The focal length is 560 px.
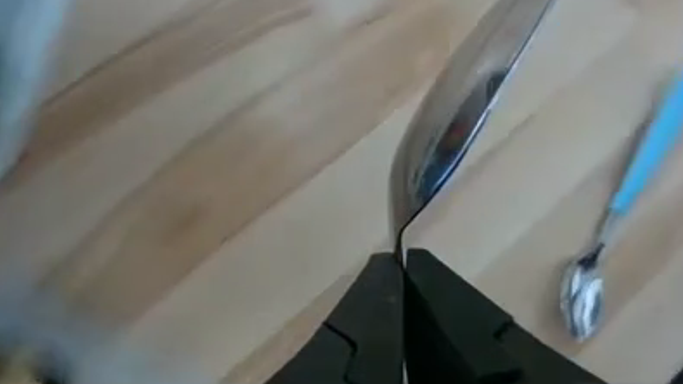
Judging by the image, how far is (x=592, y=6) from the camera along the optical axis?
272mm

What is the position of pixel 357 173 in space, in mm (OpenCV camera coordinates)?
(7, -8, 246)

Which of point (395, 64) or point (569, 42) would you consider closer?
point (395, 64)

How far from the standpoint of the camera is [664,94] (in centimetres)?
29.2

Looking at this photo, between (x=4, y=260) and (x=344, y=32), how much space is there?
16.0 centimetres

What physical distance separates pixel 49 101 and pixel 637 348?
31.6 cm

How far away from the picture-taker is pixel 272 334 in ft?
0.803

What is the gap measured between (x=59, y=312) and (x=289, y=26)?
14.4 centimetres

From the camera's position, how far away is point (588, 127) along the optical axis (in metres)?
0.281

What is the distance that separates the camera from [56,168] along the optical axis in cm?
20.9

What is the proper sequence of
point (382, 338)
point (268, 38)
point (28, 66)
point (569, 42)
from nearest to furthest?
point (382, 338)
point (28, 66)
point (268, 38)
point (569, 42)

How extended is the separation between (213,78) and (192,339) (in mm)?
108

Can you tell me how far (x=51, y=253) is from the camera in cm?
21.3

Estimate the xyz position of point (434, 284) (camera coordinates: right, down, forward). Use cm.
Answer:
(1.5, 1.5, 8.9)

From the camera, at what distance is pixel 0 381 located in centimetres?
21.4

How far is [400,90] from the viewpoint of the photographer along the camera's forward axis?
0.247m

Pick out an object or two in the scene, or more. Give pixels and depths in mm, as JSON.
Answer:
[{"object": "metal spoon", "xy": [478, 87], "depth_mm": 100}]

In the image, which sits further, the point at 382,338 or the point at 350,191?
the point at 350,191
